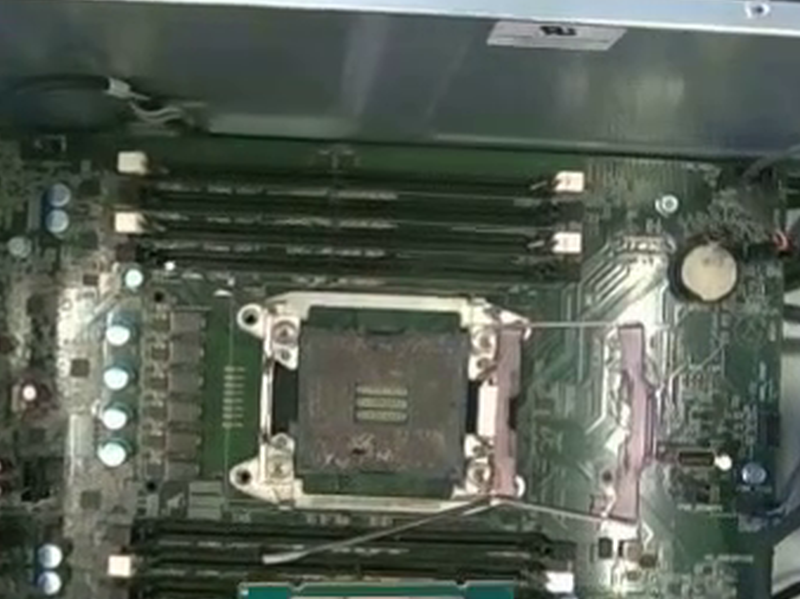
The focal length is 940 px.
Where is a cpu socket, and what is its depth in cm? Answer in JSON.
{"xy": [389, 389], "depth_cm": 33.0}
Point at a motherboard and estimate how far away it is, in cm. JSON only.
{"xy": [247, 358], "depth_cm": 33.2}
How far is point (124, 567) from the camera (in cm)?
31.2
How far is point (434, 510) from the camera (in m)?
0.332
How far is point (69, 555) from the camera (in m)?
0.330
